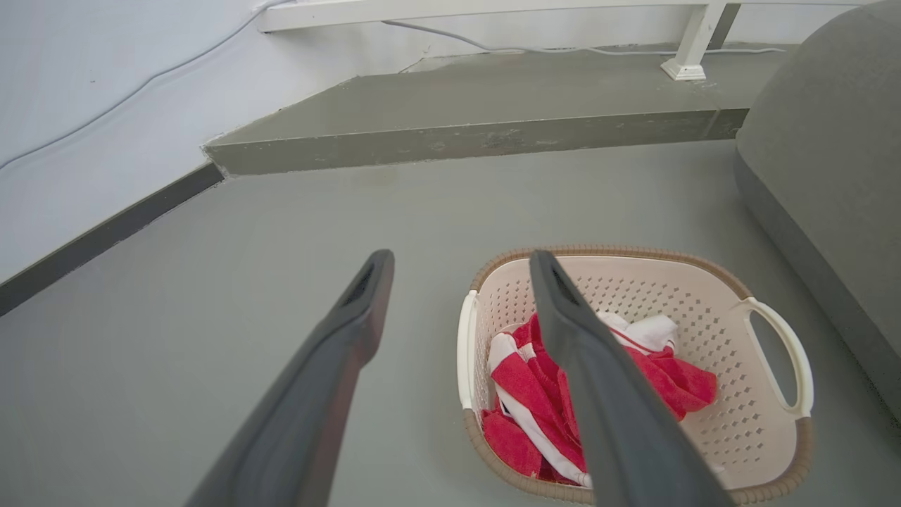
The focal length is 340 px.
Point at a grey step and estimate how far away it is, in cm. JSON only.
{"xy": [489, 104], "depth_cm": 70.3}
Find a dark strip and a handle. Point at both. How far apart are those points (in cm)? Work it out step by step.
Dark strip: pixel (86, 243), depth ~ 58.1 cm
Handle: pixel (749, 305), depth ~ 32.7 cm
Difference across the image ~ 95.0 cm
Depth difference = 58.1 - 32.7 = 25.4 cm
Straight-line distance = sqrt(difference across the image**2 + depth difference**2) = sqrt(95.0**2 + 25.4**2) = 98.3 cm
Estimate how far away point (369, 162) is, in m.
0.70
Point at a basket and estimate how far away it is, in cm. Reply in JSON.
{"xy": [749, 434], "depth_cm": 30.4}
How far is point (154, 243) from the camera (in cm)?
61.1
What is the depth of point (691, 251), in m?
0.53
